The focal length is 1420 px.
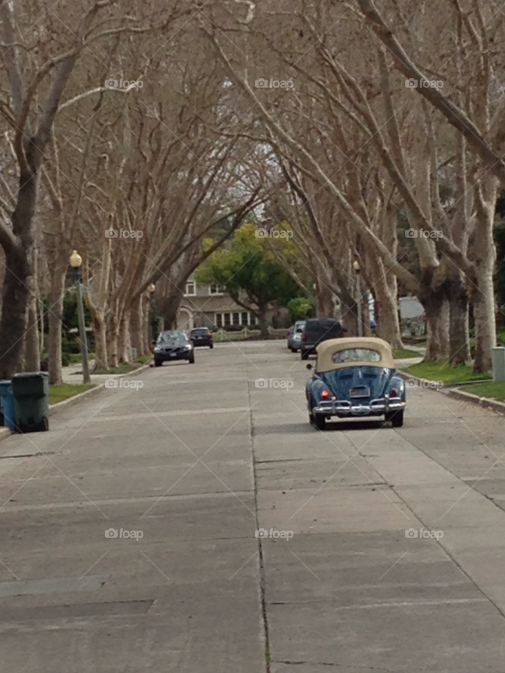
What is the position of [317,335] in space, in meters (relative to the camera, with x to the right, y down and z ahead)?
(2.99, -0.03, 65.80)

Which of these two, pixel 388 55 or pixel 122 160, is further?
pixel 122 160

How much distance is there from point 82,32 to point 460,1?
30.8ft

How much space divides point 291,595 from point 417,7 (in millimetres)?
26954

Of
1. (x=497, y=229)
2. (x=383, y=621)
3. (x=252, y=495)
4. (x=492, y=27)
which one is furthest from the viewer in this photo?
(x=497, y=229)

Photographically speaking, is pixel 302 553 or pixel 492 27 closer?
pixel 302 553

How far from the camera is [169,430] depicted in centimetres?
2725

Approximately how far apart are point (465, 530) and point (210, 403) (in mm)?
22722

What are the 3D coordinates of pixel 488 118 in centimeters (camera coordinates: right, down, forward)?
(609, -560, 3651)

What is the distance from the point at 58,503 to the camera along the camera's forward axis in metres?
16.6

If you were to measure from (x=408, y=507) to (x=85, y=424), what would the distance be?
16906 mm

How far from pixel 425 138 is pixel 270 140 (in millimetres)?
11905

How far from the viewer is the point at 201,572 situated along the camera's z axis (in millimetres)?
11467

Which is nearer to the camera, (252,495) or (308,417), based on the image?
(252,495)

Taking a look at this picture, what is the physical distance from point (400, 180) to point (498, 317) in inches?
1118

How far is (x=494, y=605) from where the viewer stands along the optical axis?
9.64 meters

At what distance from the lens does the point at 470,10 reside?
109 feet

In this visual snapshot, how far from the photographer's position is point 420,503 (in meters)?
15.0

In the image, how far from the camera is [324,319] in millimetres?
68735

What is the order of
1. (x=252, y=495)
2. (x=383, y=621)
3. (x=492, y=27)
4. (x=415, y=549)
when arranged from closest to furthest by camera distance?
(x=383, y=621) → (x=415, y=549) → (x=252, y=495) → (x=492, y=27)

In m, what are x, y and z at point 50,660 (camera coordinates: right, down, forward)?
(-1.23, 1.98, 8.67)

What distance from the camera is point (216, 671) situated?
8.15 meters

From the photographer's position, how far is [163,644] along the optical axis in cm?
891
